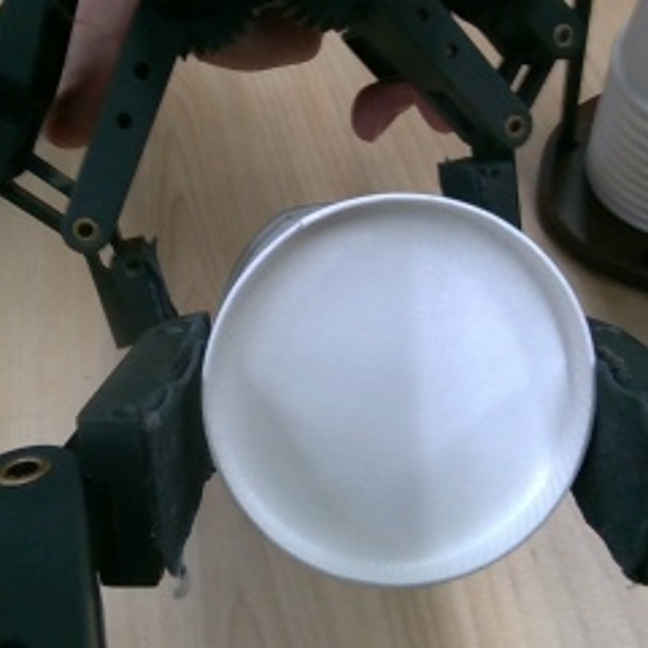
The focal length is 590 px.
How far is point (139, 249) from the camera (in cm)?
13.6
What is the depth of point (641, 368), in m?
0.082
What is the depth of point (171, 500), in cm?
7.6
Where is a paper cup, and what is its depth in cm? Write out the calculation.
Position in the image: (398, 398)
Edges: (203, 390), (592, 390)
Size in the image = 592 − 203 = 389 px
Real size ≈ 5.5 cm
Distance from the camera = focal length × real size / size in the image = 590 × 5.5 / 389 = 8.3 cm
